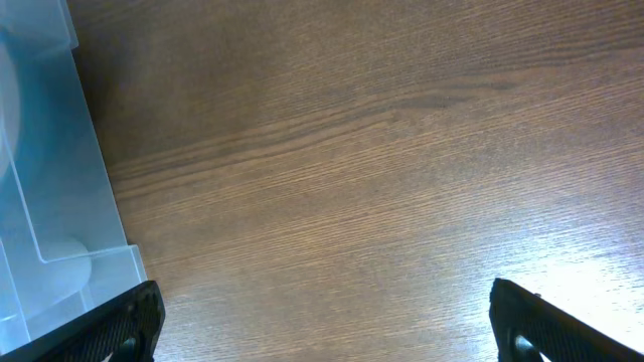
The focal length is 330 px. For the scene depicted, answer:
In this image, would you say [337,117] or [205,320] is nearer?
[337,117]

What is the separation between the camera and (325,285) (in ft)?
0.963

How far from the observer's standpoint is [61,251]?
245 mm

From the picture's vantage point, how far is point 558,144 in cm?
26.4

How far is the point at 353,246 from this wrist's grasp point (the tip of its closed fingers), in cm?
19.9

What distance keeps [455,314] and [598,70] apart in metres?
0.230

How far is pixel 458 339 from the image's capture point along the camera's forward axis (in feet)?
0.913

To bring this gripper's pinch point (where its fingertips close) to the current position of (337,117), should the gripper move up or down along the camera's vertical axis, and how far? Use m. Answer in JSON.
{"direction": "up", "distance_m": 0.090}

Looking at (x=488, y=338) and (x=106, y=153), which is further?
(x=106, y=153)

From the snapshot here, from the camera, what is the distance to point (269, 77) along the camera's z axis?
11.70 inches

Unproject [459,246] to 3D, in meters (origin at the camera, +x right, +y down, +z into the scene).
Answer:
(0.119, 0.057, 0.277)

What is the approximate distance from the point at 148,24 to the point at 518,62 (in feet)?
1.107

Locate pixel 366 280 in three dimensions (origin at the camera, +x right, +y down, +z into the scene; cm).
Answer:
(4.2, 8.8, 28.8)

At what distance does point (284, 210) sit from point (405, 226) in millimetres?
108

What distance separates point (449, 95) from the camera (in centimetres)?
27.6

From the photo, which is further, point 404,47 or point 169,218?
point 169,218

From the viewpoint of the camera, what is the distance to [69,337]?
64 millimetres

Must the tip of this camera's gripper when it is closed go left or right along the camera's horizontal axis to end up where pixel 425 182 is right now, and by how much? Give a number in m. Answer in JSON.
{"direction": "right", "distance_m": 0.091}

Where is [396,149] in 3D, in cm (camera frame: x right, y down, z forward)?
(6.7, -2.7, 28.3)

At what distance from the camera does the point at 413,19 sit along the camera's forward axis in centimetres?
27.9

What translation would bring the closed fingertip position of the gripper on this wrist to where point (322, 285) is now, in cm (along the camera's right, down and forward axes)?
(0.3, 6.0, 19.9)

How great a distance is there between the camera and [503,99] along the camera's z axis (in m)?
0.270

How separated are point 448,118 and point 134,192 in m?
0.301

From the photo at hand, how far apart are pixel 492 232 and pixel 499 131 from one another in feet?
0.280

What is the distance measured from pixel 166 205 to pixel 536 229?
0.331m
